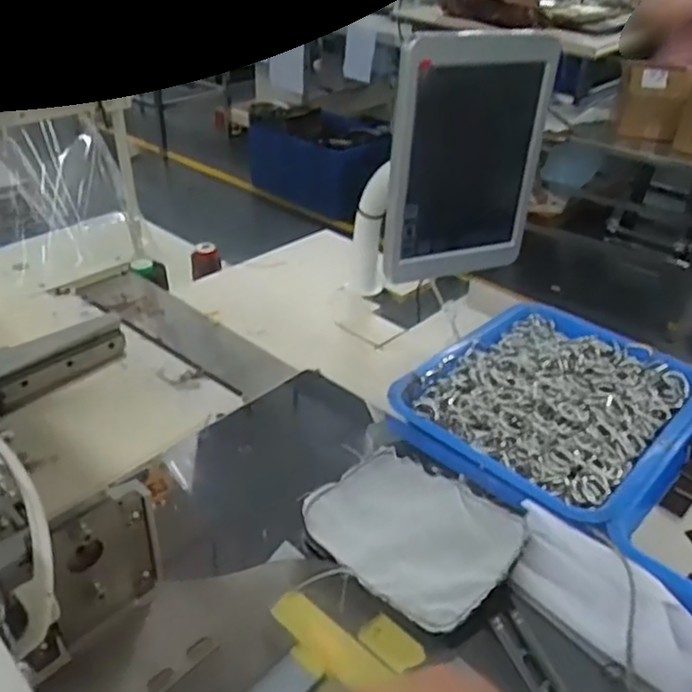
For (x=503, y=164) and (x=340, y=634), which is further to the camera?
(x=503, y=164)

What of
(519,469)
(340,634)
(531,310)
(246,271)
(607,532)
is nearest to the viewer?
(340,634)

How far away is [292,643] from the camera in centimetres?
42.6

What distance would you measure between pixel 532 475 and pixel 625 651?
16.9cm

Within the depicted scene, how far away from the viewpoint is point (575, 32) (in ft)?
8.004

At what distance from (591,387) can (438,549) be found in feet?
0.888

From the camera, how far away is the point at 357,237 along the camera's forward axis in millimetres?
841

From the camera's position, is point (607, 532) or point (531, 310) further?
point (531, 310)

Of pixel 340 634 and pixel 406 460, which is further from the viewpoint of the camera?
pixel 406 460

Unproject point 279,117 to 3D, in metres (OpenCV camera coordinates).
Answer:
(-0.275, -0.948, 2.831)

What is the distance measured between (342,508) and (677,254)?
2.511 m

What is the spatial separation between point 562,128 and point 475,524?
194.4 cm

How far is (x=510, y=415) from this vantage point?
618mm

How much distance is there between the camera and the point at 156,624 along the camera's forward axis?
392 millimetres

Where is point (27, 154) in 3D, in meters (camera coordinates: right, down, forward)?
(-0.415, -0.250, 0.887)

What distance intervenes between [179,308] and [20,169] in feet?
1.098

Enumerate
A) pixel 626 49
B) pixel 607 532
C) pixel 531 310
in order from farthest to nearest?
pixel 626 49
pixel 531 310
pixel 607 532

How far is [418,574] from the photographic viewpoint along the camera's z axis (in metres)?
0.455

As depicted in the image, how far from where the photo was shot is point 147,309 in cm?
76.0

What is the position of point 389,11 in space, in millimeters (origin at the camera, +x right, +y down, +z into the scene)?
(166, -1291, 2626)

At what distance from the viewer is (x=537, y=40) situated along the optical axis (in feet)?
1.839

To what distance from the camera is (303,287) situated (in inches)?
34.23

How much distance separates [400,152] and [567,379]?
27.3cm
